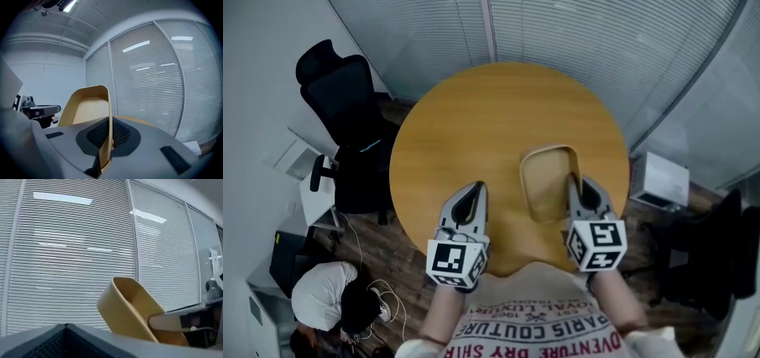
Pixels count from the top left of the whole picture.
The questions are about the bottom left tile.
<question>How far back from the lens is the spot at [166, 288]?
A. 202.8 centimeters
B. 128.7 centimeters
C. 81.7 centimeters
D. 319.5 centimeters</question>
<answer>B</answer>
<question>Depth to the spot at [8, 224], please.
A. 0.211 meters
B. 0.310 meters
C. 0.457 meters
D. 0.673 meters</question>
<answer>D</answer>
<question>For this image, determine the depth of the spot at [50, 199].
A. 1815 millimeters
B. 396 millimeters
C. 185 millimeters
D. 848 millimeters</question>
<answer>D</answer>
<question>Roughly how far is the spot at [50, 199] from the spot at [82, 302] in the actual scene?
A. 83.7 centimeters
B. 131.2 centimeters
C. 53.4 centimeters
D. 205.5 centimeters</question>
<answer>A</answer>
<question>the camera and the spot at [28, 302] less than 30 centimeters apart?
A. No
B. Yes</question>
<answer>A</answer>
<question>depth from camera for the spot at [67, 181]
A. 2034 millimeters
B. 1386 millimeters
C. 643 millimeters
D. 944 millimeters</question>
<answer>D</answer>
